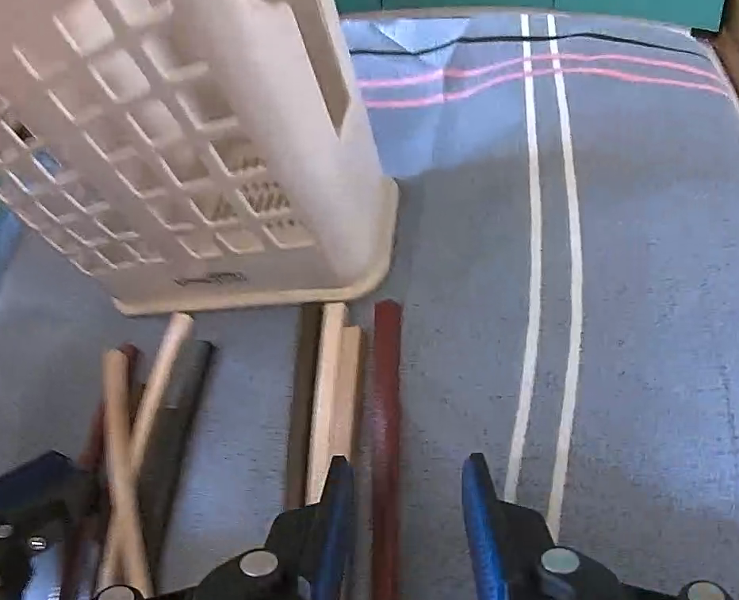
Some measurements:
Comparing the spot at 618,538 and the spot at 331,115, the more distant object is the spot at 331,115.
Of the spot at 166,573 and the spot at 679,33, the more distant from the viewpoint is the spot at 679,33.
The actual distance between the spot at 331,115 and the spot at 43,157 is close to 9.6 centimetres.
